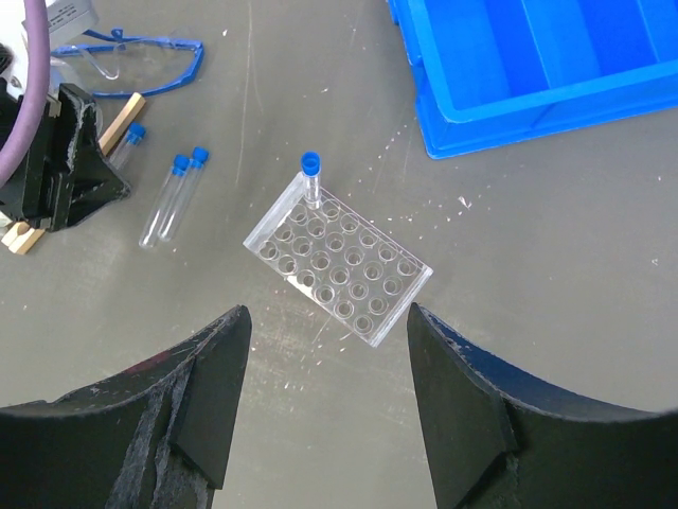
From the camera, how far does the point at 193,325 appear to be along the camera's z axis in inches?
14.08

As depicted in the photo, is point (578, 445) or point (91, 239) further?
point (91, 239)

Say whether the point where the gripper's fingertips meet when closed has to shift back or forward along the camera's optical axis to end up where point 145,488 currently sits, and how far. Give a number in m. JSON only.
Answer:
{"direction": "back", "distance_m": 0.081}

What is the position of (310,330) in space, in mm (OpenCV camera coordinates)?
(-24, 61, 353)

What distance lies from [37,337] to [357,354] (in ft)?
0.92

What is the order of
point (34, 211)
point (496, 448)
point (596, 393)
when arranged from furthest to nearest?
point (596, 393)
point (34, 211)
point (496, 448)

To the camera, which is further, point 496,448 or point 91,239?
point 91,239

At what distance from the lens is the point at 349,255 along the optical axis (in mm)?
359

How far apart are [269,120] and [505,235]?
0.23 metres

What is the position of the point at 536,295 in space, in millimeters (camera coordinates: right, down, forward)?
(167, 32, 350)

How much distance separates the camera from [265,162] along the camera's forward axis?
1.224 ft

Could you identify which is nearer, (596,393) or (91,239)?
(596,393)

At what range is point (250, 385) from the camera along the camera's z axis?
349 millimetres

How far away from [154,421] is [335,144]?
1.084ft

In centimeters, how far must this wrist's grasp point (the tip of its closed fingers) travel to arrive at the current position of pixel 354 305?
20.7

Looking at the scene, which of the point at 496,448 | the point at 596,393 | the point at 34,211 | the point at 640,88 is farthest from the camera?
the point at 596,393

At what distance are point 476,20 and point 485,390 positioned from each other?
39.9cm

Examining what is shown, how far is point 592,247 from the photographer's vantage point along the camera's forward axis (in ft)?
1.16

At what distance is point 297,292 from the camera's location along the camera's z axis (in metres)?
0.36

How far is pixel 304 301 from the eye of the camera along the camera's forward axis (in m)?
0.36

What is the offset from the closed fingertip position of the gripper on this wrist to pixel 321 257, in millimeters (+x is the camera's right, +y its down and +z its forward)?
(-11, -21, 211)

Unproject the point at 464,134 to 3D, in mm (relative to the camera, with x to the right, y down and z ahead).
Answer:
(99, -97, 325)

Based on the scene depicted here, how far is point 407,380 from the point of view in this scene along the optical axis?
1.133ft

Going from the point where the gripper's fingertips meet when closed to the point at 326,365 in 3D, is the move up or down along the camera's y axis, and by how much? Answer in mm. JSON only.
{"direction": "down", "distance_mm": 70}

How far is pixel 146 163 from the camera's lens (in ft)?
1.24

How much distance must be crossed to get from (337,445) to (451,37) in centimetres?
37.3

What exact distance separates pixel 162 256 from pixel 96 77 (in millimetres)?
185
